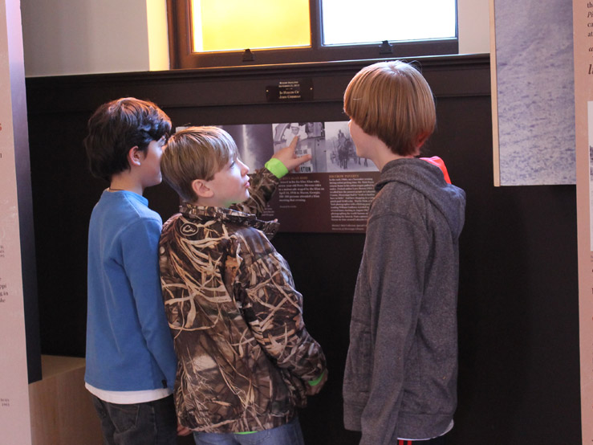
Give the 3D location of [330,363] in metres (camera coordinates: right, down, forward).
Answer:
(0.14, 0.58, 2.83)

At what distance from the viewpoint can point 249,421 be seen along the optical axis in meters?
2.03

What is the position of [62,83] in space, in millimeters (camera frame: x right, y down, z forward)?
(-1052, -621, 3095)

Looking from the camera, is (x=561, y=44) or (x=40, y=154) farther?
(x=40, y=154)

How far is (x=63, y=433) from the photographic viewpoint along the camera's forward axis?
2810mm

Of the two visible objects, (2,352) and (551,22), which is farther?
(2,352)

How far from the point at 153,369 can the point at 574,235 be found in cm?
154

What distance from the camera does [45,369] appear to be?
292 cm

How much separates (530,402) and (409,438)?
3.02ft

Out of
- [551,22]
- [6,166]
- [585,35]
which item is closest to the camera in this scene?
[585,35]

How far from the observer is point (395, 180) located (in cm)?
185

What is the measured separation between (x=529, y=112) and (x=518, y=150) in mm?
123

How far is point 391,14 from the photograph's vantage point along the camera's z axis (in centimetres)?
280

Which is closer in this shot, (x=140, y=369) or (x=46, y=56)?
(x=140, y=369)

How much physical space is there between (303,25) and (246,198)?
1.10 m

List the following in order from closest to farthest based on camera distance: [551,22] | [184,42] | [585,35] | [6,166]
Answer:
1. [585,35]
2. [551,22]
3. [6,166]
4. [184,42]

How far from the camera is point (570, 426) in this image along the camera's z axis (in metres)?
2.51

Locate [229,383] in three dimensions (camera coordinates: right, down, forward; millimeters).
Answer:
(-200, 479, 2041)

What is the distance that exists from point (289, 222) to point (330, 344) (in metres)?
0.53

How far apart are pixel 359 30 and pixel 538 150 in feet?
3.44

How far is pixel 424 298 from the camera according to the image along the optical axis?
1844 mm

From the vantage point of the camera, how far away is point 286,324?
2.04m

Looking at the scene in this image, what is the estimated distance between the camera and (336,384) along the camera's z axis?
281 cm
